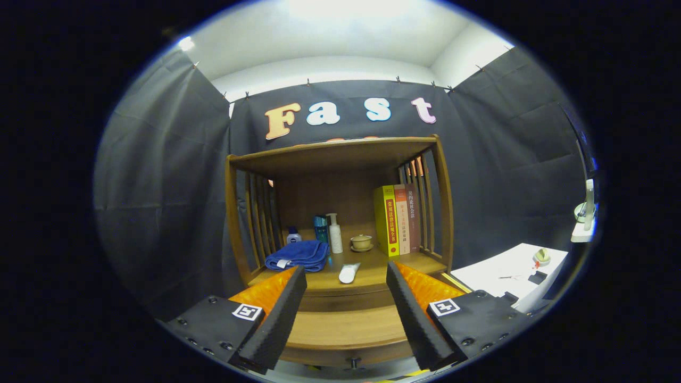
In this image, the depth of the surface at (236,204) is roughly 38 centimetres.
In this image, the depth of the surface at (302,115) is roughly 112 centimetres.
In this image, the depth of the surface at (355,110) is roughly 115 centimetres.
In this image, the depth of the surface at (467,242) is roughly 102 centimetres.
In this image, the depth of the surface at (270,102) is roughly 112 centimetres.
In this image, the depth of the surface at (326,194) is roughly 72 centimetres.
